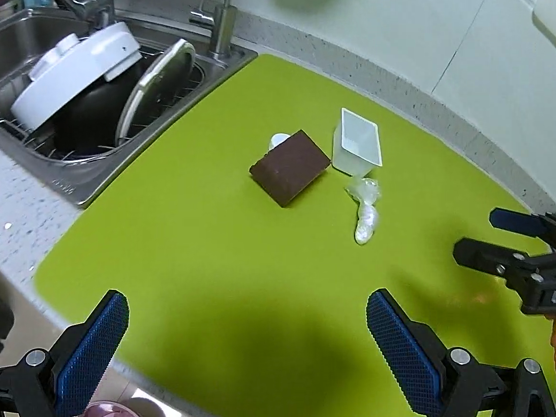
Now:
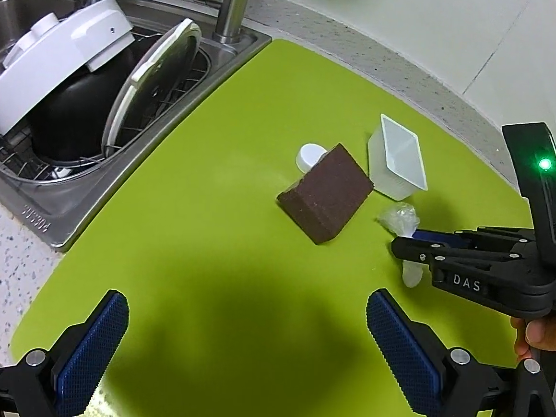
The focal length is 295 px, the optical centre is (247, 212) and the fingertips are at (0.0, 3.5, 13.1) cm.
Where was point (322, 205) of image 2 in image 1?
[282, 173]
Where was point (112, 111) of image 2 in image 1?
[124, 111]
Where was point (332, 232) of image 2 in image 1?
[291, 193]
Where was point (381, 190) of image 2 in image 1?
[341, 168]
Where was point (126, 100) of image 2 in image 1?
[135, 103]
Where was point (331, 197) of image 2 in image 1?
[291, 167]
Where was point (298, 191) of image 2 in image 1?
[263, 162]
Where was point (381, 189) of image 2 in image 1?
[342, 167]
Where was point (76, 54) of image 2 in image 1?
[95, 68]
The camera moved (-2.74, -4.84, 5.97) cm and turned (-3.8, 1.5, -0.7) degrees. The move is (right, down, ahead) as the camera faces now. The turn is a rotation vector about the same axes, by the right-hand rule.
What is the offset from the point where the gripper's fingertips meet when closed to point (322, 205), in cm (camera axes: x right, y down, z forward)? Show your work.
Same point in image 1: (282, 173)
Lens distortion: small
Corrected for the turn = (282, 173) rotated by (3.8, -1.5, 0.7) degrees = (275, 153)
Parallax in y = 153 - 205 = -52 px
Pixels from centre = 153 - 212 = -59 px
Depth = (focal length · move down - pixels from centre · move ahead) / parallax = (295 · (-4.84) - (-59) · 5.97) / (-52) = (-1427.8 - (-352.23)) / (-52) = -1075.57 / (-52) = 20.7 cm
Right of the camera = (x - centre x) · depth / focal length = (322 - 247) · 20.7 / 295 = 5.3 cm
Down from the camera = (y - centre y) · depth / focal length = (205 - 212) · 20.7 / 295 = -0.5 cm
From the fingertips = (right, down, depth) - fingertips = (5.3, -0.5, 20.7) - (0.0, 3.5, 13.1) = (5.3, -4.0, 7.6) cm
Between the fingers? no
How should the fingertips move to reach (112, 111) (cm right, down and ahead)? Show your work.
Same point in image 1: (124, 111)
Lens distortion: too large to triangulate
Depth ≈ 21.6 cm
Right of the camera ≈ -11.2 cm
Down from the camera ≈ -8.4 cm
From the fingertips = (right, down, depth) - fingertips = (-11.2, -8.4, 21.6) - (0.0, 3.5, 13.1) = (-11.2, -11.9, 8.5) cm
Between the fingers? no
